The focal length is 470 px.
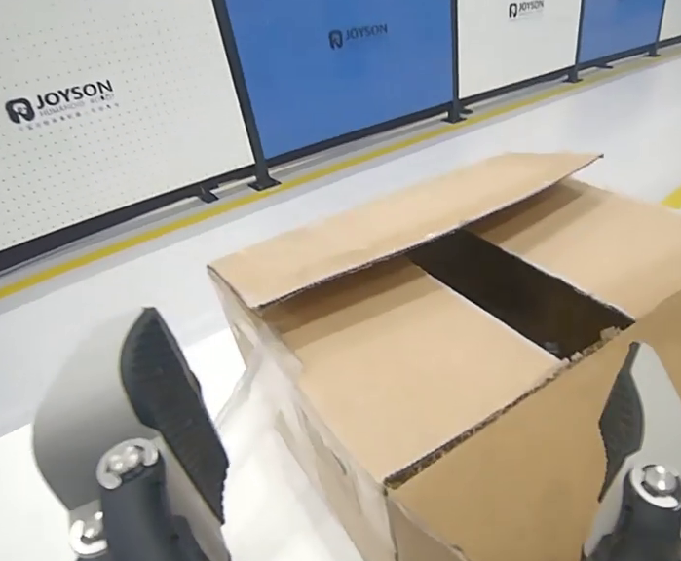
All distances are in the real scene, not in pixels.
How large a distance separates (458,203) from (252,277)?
0.513 ft

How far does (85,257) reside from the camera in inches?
87.91

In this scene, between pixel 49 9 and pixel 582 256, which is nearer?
pixel 582 256

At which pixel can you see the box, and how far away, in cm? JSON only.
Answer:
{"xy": [386, 334], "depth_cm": 25.4}

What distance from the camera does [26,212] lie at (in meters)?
2.13

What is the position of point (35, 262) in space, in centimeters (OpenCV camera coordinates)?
(-138.7, -7.9, 226.0)

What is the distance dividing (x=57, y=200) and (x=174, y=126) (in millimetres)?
613

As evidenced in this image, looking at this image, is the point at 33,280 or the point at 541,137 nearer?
the point at 33,280

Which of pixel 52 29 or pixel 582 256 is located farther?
pixel 52 29

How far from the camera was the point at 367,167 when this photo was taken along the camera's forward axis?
2.74m

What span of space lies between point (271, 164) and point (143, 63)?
30.68 inches

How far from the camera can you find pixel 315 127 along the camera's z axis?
2.78 m

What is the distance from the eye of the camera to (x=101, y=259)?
2200mm

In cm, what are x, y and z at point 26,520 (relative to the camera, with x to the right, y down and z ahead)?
(-25.8, 19.6, 38.3)

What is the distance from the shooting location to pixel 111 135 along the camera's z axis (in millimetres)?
2214

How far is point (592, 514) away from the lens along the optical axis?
0.15 meters

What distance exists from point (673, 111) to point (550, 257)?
11.880 ft

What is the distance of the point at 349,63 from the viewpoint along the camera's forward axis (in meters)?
2.73
